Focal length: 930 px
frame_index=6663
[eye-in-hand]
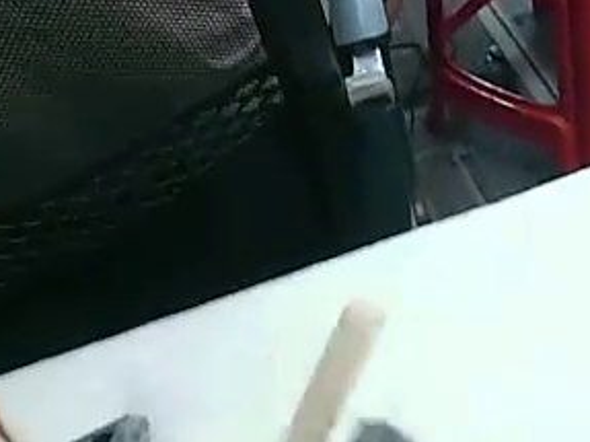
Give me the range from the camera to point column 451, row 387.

34.6 cm

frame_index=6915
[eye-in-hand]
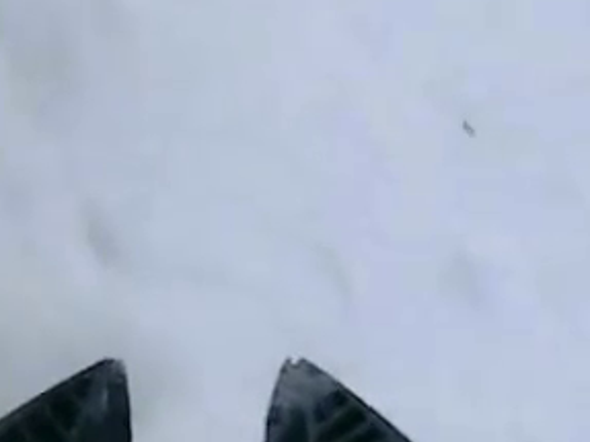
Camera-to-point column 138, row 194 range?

17.5 cm

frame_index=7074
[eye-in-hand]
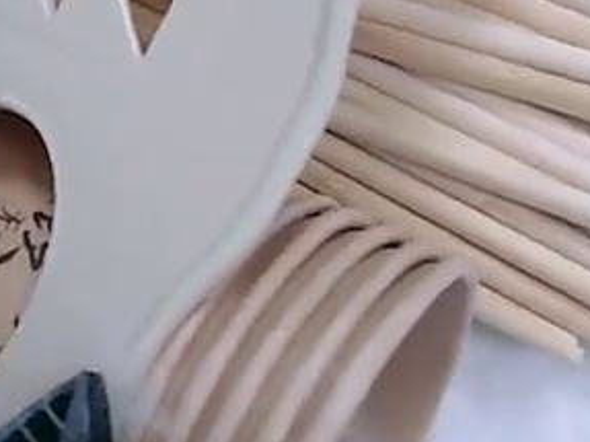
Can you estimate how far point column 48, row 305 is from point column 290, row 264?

3.8 cm

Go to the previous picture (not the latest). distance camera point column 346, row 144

18.1 cm

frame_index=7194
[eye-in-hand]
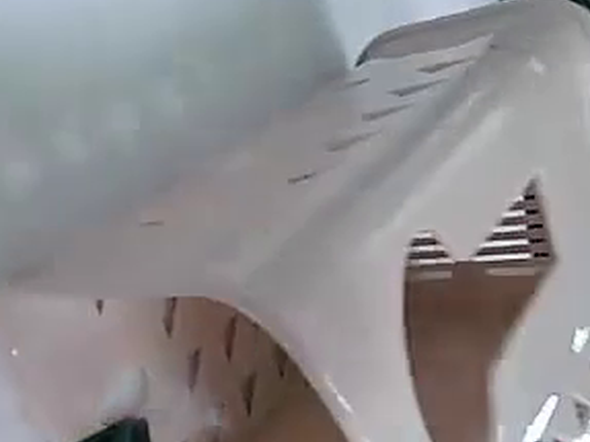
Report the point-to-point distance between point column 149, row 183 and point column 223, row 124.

4.1 cm

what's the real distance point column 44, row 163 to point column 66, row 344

4.4 cm

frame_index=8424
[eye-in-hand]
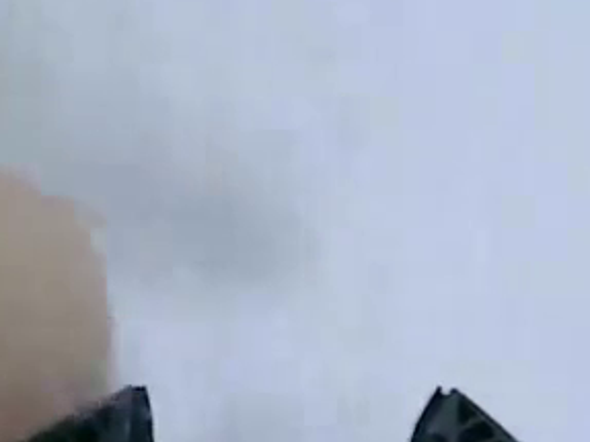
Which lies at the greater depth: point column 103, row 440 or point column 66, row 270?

point column 66, row 270

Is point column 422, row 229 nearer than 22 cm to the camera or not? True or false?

true

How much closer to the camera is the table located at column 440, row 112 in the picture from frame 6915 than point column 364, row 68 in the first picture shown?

37.8 cm

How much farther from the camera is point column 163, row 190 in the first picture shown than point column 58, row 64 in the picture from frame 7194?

34.8 cm

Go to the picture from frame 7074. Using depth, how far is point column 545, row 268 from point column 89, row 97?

9.8 cm

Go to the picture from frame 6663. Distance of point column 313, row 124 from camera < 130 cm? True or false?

true

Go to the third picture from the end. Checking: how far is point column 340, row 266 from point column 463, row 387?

7.6 cm

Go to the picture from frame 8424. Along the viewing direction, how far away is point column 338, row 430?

16.5 cm

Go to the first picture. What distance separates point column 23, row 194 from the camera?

55.7 cm

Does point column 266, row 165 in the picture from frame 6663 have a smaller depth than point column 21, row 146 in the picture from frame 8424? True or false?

false

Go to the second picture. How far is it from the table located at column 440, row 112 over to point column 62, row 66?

7.2 cm

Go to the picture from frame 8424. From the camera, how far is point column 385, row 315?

16.0 cm

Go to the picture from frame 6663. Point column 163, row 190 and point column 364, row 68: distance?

13.9 cm

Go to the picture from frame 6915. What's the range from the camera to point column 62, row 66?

17.7 cm

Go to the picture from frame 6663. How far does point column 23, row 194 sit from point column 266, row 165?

15.0 cm

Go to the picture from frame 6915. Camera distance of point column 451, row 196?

18.3 cm

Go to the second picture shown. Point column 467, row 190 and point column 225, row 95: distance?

4.9 cm

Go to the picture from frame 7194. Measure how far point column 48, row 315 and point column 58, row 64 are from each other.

6.3 cm

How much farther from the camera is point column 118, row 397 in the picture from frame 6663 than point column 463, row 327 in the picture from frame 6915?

20.3 cm

